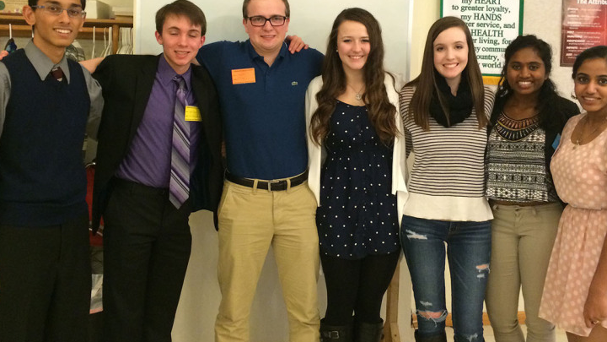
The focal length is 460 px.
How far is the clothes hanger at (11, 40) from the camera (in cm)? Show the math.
Endpoints: (11, 24), (7, 52)
Physical size: about 17.7 cm
Size in pixels = sqrt((11 - 7)^2 + (52 - 24)^2) = 28 px
Depth = focal length * physical size / size in pixels = 460 * 17.7 / 28 = 290.8 cm
